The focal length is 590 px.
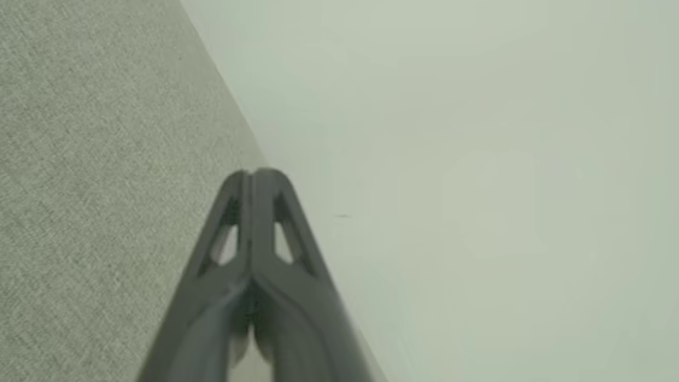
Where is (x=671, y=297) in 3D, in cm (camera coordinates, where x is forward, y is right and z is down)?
(77.7, 40.5, 13.0)

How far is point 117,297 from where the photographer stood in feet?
0.83

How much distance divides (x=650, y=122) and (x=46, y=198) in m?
0.64

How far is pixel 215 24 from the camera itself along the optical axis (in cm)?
59.8

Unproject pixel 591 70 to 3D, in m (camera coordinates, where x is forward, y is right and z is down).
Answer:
(0.645, 0.261, -0.127)

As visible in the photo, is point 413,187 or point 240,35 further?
point 413,187

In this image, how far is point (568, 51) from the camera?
0.64 metres

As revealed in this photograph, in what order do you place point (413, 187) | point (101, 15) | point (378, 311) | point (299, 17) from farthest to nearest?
point (378, 311), point (413, 187), point (299, 17), point (101, 15)

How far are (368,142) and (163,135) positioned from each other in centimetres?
33.7

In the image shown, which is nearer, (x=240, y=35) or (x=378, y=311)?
(x=240, y=35)

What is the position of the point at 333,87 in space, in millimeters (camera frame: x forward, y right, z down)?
(637, -6, -114)

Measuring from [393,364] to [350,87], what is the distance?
15.36 inches

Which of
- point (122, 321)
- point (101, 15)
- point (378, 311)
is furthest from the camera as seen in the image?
point (378, 311)

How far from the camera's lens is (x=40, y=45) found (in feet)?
0.88

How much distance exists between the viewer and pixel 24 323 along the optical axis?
0.652 ft

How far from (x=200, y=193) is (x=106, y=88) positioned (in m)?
0.10

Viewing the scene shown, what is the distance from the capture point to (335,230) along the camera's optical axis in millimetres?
714

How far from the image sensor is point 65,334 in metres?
0.22

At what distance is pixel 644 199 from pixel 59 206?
667 mm

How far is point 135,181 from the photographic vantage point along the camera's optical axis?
0.30m

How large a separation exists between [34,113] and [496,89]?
0.51 m

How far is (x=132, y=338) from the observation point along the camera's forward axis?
0.25 meters
